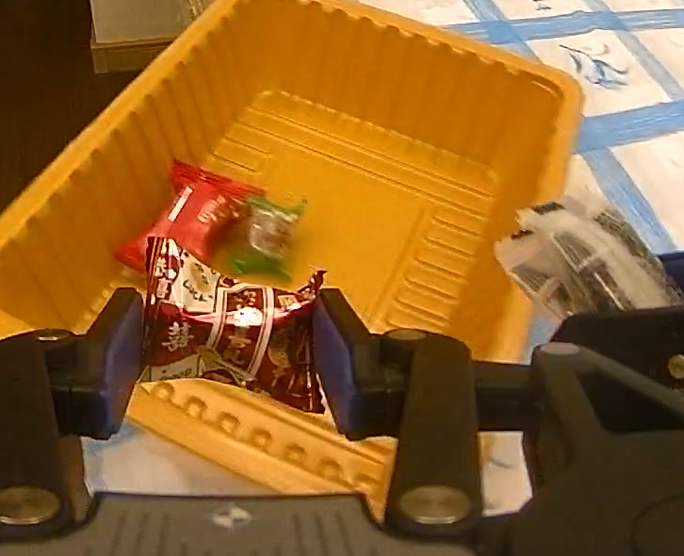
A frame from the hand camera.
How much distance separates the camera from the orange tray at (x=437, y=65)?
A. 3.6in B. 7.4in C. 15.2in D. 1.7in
C

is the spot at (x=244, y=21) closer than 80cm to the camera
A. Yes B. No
A

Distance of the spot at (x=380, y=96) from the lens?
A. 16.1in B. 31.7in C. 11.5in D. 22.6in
A

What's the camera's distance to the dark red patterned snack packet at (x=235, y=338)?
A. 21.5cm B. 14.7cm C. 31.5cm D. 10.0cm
B

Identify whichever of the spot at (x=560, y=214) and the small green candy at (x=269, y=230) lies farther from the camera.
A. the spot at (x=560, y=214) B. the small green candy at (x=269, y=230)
B

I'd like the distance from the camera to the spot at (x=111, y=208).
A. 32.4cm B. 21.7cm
A

